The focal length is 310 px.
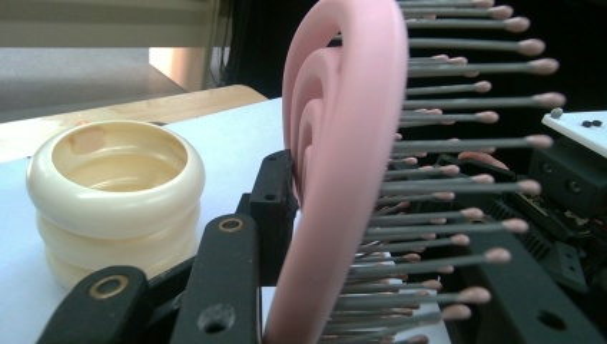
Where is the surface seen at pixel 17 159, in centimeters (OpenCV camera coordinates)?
(-27.8, -1.2, 30.0)

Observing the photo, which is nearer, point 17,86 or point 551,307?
point 551,307

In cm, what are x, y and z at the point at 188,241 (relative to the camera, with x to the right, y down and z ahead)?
(-8.9, 5.4, 23.9)

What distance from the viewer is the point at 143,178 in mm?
255

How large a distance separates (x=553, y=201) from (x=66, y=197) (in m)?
0.285

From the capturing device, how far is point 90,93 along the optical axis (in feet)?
5.381

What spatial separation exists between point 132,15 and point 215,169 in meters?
1.396

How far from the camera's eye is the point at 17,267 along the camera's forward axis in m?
0.225

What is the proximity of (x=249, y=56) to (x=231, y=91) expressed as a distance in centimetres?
92.2

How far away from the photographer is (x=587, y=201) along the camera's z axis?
0.167 meters

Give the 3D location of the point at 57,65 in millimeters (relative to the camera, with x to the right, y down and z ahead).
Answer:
(-1412, -614, 1772)

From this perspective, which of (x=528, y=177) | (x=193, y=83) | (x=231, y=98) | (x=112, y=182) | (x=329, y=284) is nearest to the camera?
(x=329, y=284)

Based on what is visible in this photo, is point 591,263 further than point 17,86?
No

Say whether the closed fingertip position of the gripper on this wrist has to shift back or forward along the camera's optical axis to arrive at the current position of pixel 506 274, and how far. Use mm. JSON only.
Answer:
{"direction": "back", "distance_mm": 52}

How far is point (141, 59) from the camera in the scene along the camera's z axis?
2.127 meters

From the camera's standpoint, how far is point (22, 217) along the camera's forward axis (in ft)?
0.839

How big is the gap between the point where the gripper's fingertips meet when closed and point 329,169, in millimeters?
65

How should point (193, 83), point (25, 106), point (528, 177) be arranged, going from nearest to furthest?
point (528, 177), point (25, 106), point (193, 83)

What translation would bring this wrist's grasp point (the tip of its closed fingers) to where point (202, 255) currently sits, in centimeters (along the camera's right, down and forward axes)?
(-3.1, 1.5, -4.8)

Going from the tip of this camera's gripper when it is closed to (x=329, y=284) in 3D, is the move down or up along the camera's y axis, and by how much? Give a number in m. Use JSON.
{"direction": "down", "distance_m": 0.017}

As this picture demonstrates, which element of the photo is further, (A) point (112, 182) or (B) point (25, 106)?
(B) point (25, 106)

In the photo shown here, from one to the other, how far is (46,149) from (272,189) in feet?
0.588

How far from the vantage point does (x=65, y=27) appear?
4.028 ft

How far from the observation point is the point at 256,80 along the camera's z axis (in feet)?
4.837

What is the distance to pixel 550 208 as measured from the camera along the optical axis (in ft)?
0.622

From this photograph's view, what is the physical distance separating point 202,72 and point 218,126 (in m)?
1.504

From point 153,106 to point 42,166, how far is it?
1.076ft
